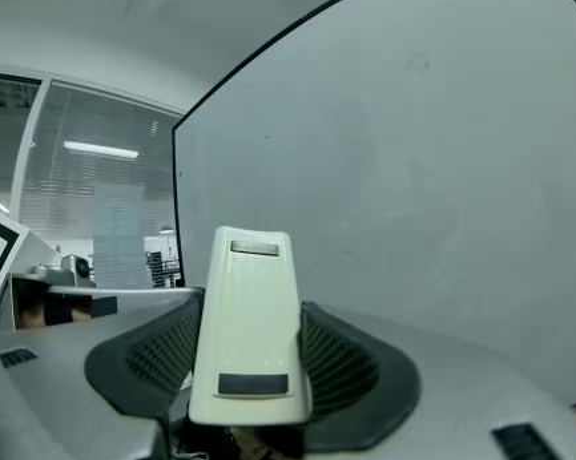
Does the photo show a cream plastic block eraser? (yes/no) Yes
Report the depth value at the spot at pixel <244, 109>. 451 mm
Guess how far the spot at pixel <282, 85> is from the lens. 387 mm
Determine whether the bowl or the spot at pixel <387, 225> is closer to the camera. Not visible
